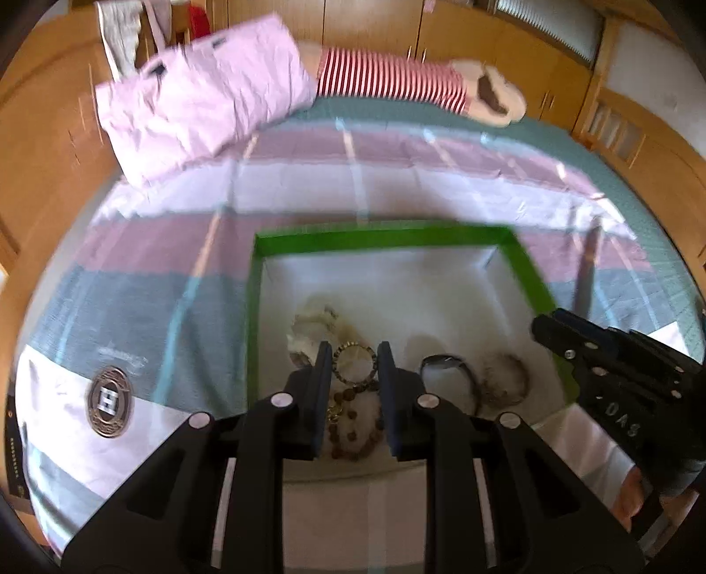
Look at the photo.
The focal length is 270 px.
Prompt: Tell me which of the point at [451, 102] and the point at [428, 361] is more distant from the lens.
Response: Looking at the point at [451, 102] and the point at [428, 361], the one further back is the point at [451, 102].

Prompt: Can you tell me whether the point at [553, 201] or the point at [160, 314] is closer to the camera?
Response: Looking at the point at [553, 201] and the point at [160, 314], what sits nearer the lens is the point at [160, 314].

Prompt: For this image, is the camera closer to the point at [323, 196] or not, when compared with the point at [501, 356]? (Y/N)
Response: N

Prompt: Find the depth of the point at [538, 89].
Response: Looking through the camera, the point at [538, 89] is about 866 mm away.

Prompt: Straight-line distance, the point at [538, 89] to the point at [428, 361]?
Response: The 3D distance between the point at [538, 89] and the point at [428, 361] comes to 1504 mm.

